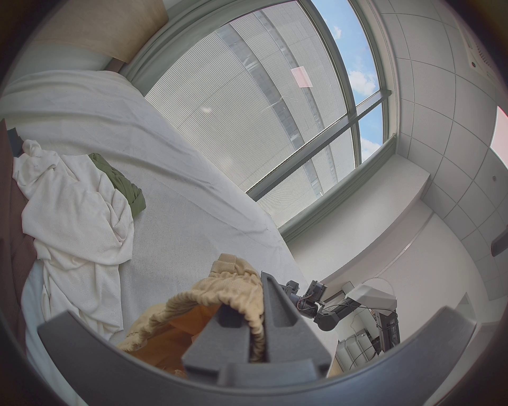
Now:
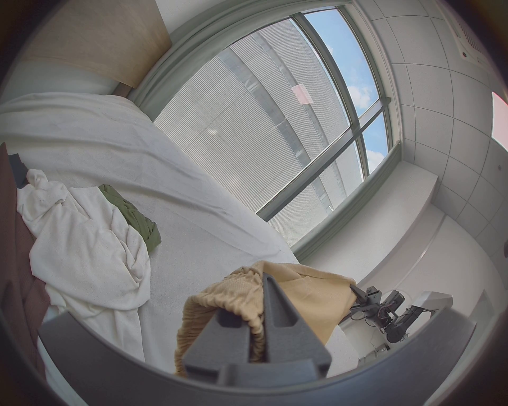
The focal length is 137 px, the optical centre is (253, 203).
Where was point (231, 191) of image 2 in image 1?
[221, 168]
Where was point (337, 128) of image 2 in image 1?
[334, 114]
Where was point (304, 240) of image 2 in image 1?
[292, 222]
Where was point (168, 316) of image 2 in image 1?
[149, 277]
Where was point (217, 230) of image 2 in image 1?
[203, 203]
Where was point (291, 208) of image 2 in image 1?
[281, 189]
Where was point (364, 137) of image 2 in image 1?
[360, 126]
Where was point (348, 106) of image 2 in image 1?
[346, 93]
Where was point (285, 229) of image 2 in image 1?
[273, 209]
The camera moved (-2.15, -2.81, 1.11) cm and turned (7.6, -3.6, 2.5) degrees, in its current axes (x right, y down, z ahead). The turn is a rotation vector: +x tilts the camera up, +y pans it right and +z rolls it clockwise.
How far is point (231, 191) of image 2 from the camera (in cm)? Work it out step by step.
Same point in image 1: (221, 168)
Lens distortion: small
Corrected for the turn = (221, 168) rotated by (-7.6, 3.6, -2.5) degrees = (230, 188)
Disparity in y = 188 - 191 = -3 px, too small to triangulate
Depth by eye ~ 128.9 cm
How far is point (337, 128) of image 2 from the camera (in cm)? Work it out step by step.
Same point in image 1: (334, 114)
Lens distortion: too large to triangulate
Depth by eye ~ 131.8 cm
